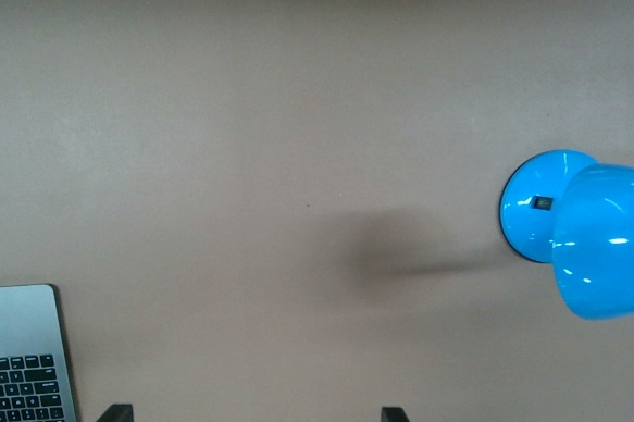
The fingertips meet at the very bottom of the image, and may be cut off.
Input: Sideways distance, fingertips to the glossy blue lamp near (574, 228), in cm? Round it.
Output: right by 21
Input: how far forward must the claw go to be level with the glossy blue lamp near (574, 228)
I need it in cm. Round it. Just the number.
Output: 14
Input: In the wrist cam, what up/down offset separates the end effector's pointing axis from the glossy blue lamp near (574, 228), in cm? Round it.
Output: up by 7
